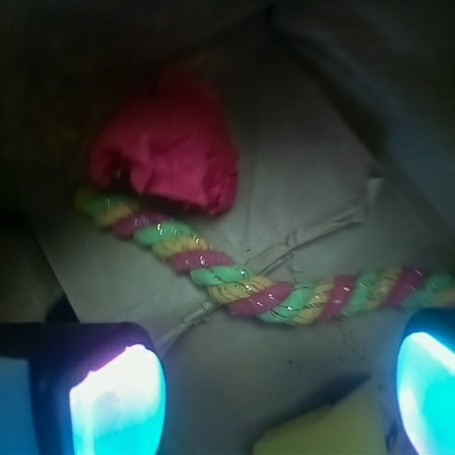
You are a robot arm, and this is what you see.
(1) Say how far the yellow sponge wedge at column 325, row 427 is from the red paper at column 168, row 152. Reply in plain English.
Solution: Between the yellow sponge wedge at column 325, row 427 and the red paper at column 168, row 152, the distance is 12.3 cm.
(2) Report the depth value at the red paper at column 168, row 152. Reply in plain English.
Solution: Relative to the camera, the red paper at column 168, row 152 sits at a depth of 10.8 cm.
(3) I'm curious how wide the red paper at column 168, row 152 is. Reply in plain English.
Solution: From the image, the width of the red paper at column 168, row 152 is estimated at 4.9 cm.
